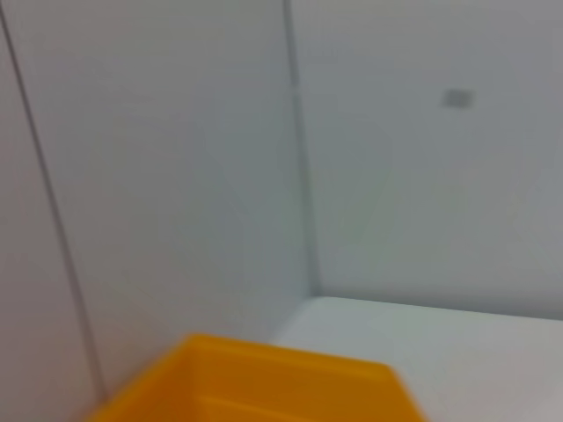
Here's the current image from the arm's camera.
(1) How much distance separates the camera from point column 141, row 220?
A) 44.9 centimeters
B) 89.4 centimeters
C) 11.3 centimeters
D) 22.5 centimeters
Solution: A
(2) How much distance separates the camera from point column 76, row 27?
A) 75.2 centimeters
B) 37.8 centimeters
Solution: B
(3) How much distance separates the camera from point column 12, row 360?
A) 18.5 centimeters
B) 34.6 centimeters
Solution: B
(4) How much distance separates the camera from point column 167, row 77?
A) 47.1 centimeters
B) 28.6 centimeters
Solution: A
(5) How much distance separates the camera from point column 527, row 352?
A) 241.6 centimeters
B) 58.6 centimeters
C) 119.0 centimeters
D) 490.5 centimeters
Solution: B
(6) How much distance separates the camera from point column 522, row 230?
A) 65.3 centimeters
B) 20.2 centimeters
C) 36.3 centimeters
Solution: A
